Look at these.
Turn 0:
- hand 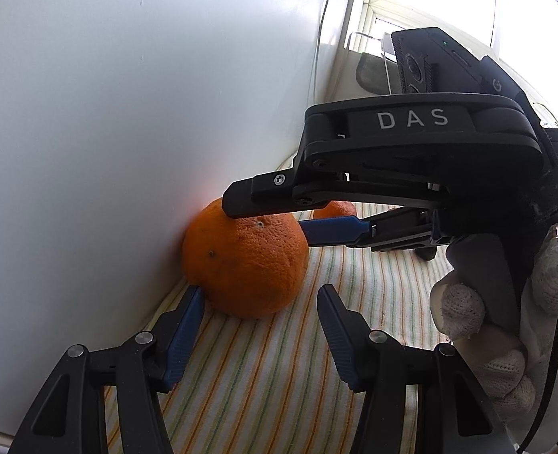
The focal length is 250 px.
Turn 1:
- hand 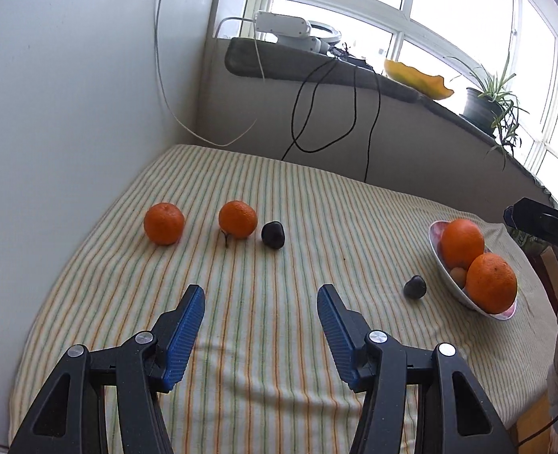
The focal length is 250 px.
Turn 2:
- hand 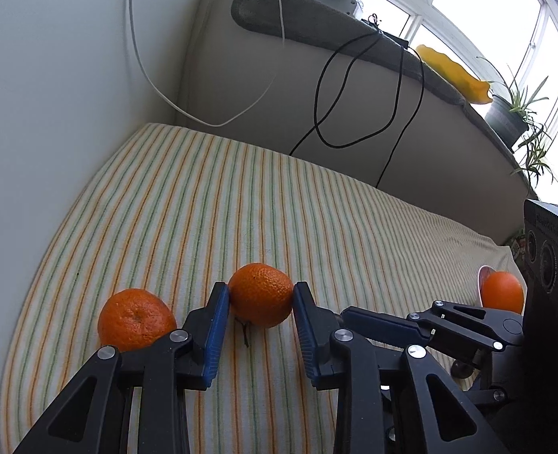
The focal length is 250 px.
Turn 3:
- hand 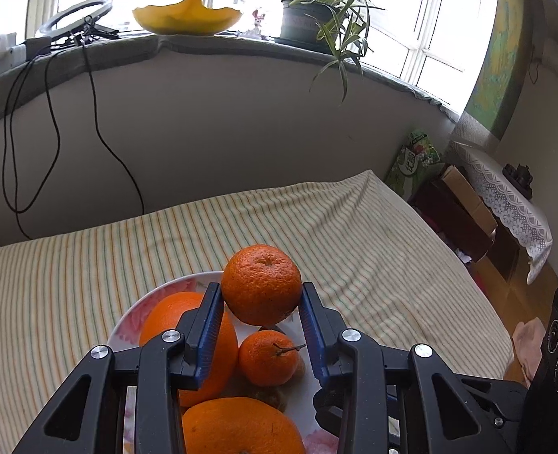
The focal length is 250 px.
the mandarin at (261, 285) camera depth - 100 millimetres
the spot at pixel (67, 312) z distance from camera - 149 millimetres
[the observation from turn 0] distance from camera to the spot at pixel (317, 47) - 255 millimetres
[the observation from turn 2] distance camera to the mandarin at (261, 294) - 117 millimetres
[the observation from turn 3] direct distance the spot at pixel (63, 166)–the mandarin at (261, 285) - 368 millimetres
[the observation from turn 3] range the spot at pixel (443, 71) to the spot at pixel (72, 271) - 2233 millimetres
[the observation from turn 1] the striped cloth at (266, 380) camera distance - 135 millimetres
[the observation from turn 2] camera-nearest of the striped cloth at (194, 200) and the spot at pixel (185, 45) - The striped cloth at (194, 200)
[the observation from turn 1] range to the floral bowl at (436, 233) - 286 millimetres
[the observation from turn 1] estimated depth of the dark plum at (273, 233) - 227 millimetres
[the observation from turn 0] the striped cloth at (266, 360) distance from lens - 121 millimetres
